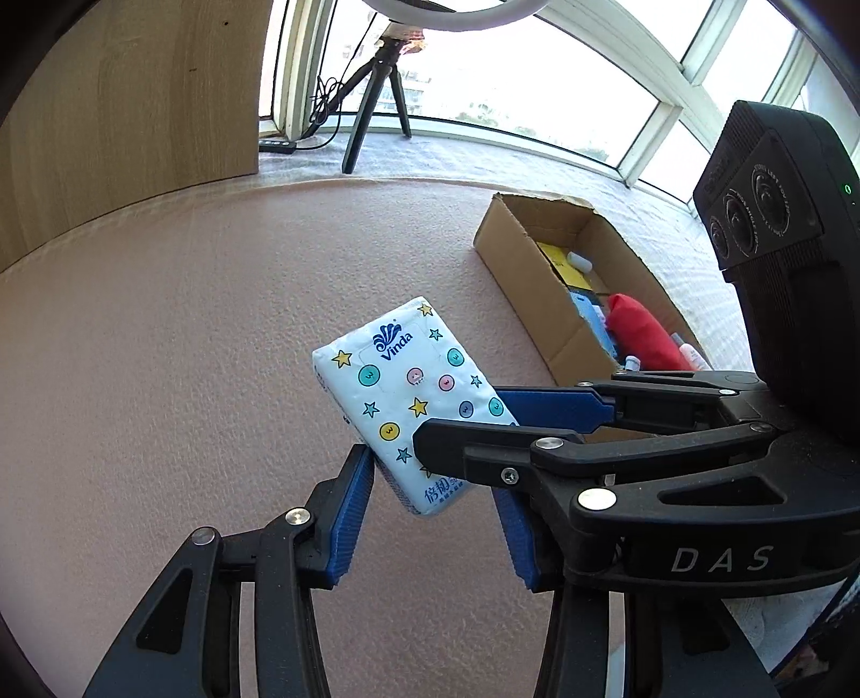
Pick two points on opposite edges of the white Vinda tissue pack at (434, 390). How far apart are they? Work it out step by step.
Real span ≈ 5.1 cm
Endpoints: (363, 441), (475, 362)
Span in pixels = √((475 - 363)² + (441 - 362)²) = 137 px
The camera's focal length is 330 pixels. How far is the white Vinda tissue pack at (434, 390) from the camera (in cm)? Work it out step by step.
Depth = focal length × real span / span in pixels = 330 × 5.1 / 137 = 12.3 cm
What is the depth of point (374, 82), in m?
0.304
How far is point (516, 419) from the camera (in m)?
0.135
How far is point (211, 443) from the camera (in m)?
0.172
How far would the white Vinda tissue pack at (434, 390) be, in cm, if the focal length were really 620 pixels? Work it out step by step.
Depth = focal length × real span / span in pixels = 620 × 5.1 / 137 = 23.1 cm
